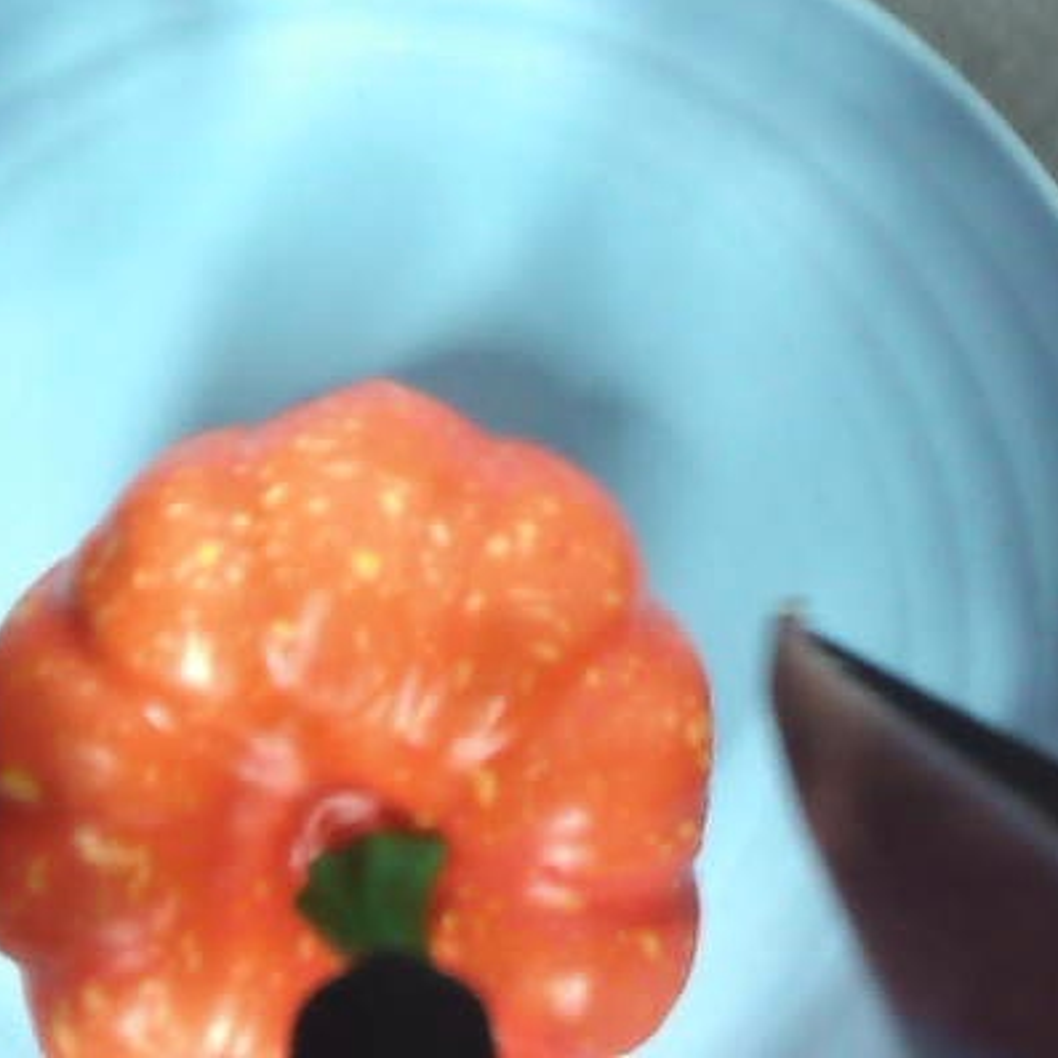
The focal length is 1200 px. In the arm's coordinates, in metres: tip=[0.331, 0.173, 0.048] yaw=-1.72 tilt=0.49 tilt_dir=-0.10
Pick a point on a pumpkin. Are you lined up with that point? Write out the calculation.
Pumpkin: pixel (353, 739)
Where the gripper would land: (372, 646)
Error right in the image ≈ -0.002 m
Error up in the image ≈ -0.007 m
Image right, in the arm's axes = (cos(yaw), sin(yaw)) = (cos(-1.72), sin(-1.72)) = (-0.149, -0.989)
Image up, in the arm's axes = (-sin(yaw), cos(yaw)) = (0.989, -0.149)
Move = error right * image right + error up * image up = -0.002 * (-0.149, -0.989) + (-0.007) * (0.989, -0.149) = (-0.007, 0.003) m
Target = tip + move = (0.331, 0.173) + (-0.007, 0.003) = (0.324, 0.176) m
Distance to move = sqrt((-0.007)^2 + 0.003^2) = 0.008 m
Lined up (within 0.02 m)? 0.008 < 0.02, so yes
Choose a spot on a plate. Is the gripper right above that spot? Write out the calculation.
Plate: pixel (353, 126)
Where the gripper would land: (372, 646)
Error right in the image ≈ -0.005 m
Error up in the image ≈ 0.071 m
Image right, in the arm's axes = (cos(yaw), sin(yaw)) = (cos(-1.72), sin(-1.72)) = (-0.149, -0.989)
Image up, in the arm's axes = (-sin(yaw), cos(yaw)) = (0.989, -0.149)
Move = error right * image right + error up * image up = -0.005 * (-0.149, -0.989) + 0.071 * (0.989, -0.149) = (0.071, -0.006) m
Target = tip + move = (0.331, 0.173) + (0.071, -0.006) = (0.402, 0.167) m
Distance to move = sqrt(0.071^2 + (-0.006)^2) = 0.071 m
Lined up (within 0.02 m)? 0.071 >= 0.02, so no
